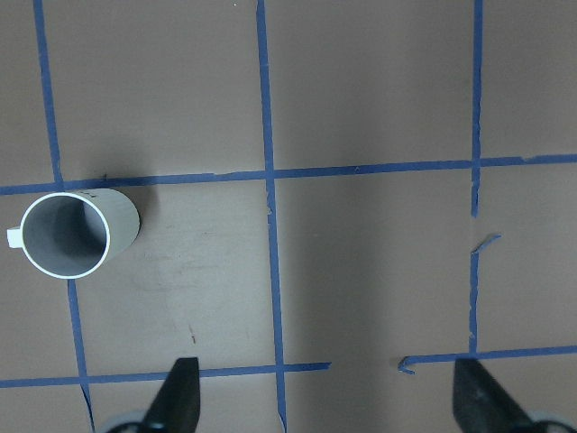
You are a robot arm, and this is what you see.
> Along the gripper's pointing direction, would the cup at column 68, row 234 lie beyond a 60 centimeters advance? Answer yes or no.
No.
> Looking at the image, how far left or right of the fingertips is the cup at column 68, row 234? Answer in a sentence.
The left-right offset of the cup at column 68, row 234 with respect to the end effector is 0.261 meters to the left.
